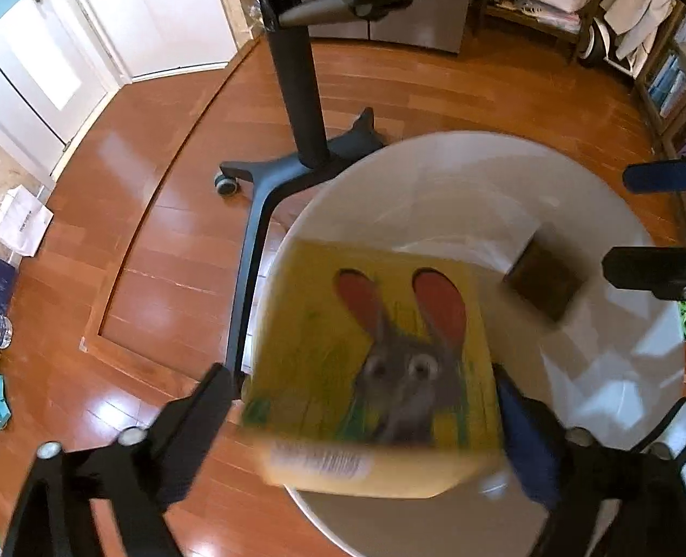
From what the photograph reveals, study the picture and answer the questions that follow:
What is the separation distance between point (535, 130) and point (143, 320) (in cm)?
125.8

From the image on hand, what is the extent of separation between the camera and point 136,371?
0.735m

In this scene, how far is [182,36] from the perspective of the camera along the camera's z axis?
98.0cm

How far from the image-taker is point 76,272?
931 millimetres

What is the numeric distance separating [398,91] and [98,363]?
124.3 cm

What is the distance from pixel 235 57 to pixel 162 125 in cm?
39.0

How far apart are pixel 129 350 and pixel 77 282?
457 mm

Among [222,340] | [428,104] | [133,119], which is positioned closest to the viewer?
[222,340]

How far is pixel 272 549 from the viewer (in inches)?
23.08

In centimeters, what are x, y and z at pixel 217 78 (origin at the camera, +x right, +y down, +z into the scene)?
(-48.8, -77.2, 105.1)

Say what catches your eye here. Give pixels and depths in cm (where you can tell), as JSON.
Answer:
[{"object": "round white bin", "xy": [614, 389]}, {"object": "yellow rabbit-print box", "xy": [374, 363]}, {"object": "wooden floor", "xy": [141, 254], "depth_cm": 82.1}]

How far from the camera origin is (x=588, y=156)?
79.3 cm

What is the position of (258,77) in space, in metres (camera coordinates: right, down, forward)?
(-0.302, -0.707, 0.995)

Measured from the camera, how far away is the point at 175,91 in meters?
1.093

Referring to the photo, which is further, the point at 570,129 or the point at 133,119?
the point at 133,119

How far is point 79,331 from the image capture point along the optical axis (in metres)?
0.870

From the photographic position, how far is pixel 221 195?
2.746ft

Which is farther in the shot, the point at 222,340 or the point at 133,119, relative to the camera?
the point at 133,119
